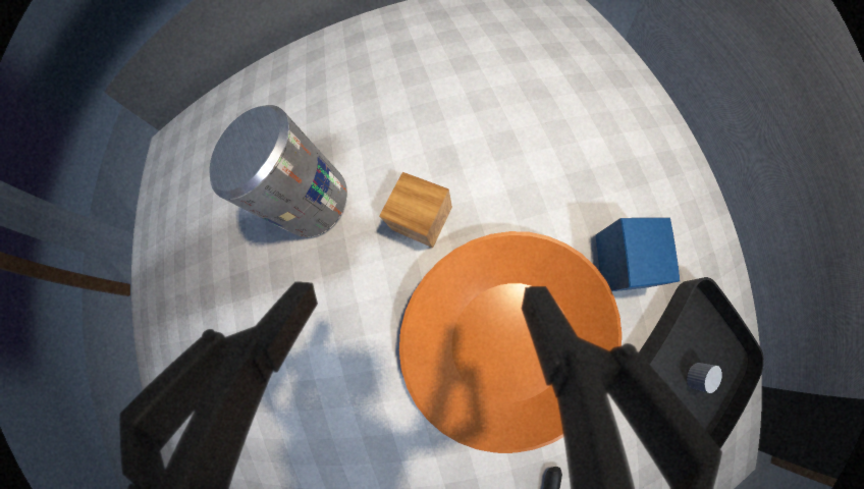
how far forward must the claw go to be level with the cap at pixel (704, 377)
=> Along the gripper's pointing direction, the cap at pixel (704, 377) lies ahead of the fingertips by 0.016 m.
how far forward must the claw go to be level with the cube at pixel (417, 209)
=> Along the gripper's pointing direction, the cube at pixel (417, 209) lies ahead of the fingertips by 0.113 m.
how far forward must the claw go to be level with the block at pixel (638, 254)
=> Along the gripper's pointing direction, the block at pixel (638, 254) lies ahead of the fingertips by 0.071 m.
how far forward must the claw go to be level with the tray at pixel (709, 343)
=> Along the gripper's pointing direction, the tray at pixel (709, 343) lies ahead of the fingertips by 0.049 m.
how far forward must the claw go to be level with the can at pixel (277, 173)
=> Along the gripper's pointing direction, the can at pixel (277, 173) lies ahead of the fingertips by 0.074 m.
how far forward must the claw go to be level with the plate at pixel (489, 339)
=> Along the gripper's pointing direction, the plate at pixel (489, 339) lies ahead of the fingertips by 0.080 m.
